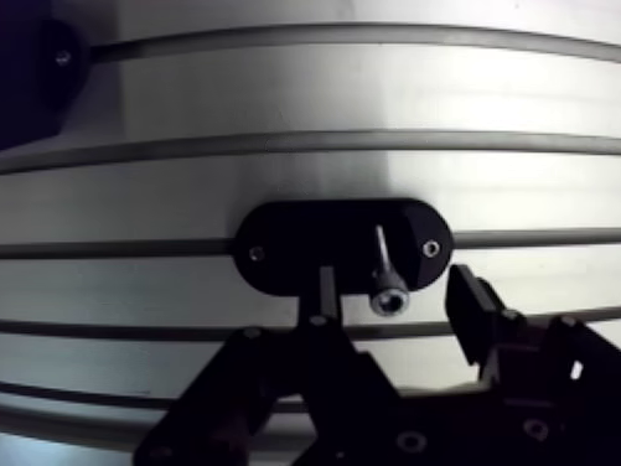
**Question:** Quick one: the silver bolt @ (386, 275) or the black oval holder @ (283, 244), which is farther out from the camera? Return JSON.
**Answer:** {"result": "black oval holder"}

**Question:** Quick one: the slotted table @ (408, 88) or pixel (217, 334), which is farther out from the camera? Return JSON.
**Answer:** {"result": "pixel (217, 334)"}

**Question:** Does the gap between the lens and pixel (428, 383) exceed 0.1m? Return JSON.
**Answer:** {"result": true}

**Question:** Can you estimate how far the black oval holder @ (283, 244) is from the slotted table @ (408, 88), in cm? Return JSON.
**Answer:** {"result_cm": 9.2}

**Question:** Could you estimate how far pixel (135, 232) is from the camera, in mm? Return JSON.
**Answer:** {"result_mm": 231}

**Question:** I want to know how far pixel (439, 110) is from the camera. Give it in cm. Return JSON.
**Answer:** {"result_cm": 21.0}

